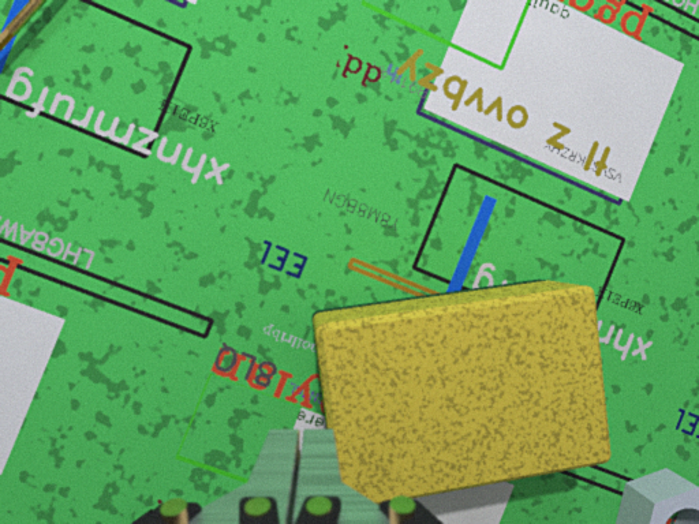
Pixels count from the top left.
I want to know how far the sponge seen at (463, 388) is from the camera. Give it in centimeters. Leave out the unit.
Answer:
16.2
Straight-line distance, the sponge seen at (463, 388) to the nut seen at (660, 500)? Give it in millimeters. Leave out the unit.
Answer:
99
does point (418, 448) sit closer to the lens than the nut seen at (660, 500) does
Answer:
yes
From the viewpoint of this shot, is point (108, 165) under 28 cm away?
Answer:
yes
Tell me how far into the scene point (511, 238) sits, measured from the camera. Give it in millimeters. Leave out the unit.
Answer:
199
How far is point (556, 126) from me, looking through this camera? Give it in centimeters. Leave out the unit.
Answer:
19.9
